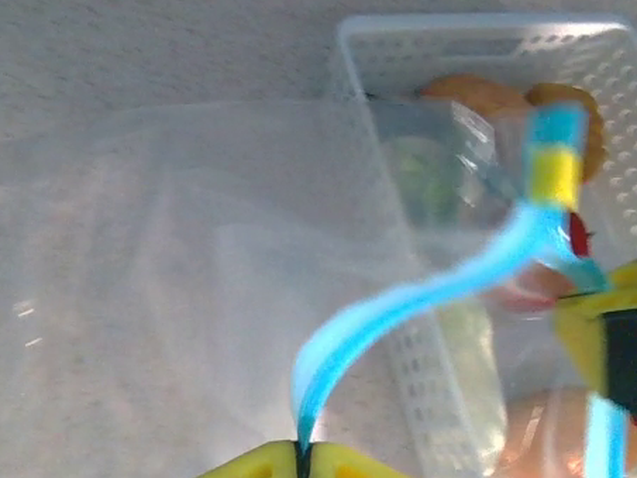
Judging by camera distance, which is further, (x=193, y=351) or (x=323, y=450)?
(x=193, y=351)

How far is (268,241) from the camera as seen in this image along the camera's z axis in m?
0.377

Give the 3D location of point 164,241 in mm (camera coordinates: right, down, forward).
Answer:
(-101, 2, 356)

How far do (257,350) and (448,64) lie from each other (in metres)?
0.257

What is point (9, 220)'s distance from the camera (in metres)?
0.332

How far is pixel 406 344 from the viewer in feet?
1.113

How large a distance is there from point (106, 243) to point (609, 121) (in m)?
0.405

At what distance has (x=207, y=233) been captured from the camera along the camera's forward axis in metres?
0.367

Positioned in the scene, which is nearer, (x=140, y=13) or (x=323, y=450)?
(x=323, y=450)

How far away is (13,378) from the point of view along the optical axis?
11.80 inches

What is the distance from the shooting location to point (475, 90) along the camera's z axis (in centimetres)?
41.6

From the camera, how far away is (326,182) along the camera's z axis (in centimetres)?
40.8

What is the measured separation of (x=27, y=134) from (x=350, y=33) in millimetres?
220

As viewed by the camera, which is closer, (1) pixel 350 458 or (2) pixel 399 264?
(1) pixel 350 458

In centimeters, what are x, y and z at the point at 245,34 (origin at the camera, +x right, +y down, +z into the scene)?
(-5.7, -15.9, 43.7)

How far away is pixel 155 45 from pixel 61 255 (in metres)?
0.175

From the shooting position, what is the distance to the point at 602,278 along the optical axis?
23.0 centimetres

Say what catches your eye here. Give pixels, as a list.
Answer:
- clear bag (169, 247)
- light-blue strip (409, 310)
